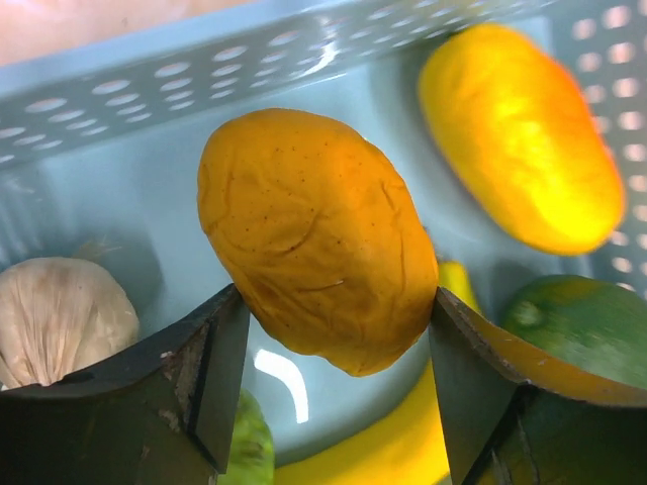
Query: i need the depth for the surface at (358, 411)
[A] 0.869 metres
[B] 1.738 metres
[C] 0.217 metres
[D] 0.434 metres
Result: [C] 0.217 metres
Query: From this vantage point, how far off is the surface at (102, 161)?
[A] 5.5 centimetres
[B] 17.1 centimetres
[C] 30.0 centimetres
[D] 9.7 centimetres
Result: [B] 17.1 centimetres
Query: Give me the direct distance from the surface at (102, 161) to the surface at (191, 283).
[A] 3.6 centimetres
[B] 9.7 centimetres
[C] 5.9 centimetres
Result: [C] 5.9 centimetres
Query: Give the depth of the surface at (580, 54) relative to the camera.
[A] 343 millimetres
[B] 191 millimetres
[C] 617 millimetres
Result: [B] 191 millimetres
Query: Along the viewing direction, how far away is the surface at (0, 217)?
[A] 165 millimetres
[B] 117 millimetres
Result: [A] 165 millimetres
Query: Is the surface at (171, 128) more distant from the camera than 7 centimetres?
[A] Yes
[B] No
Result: [A] Yes
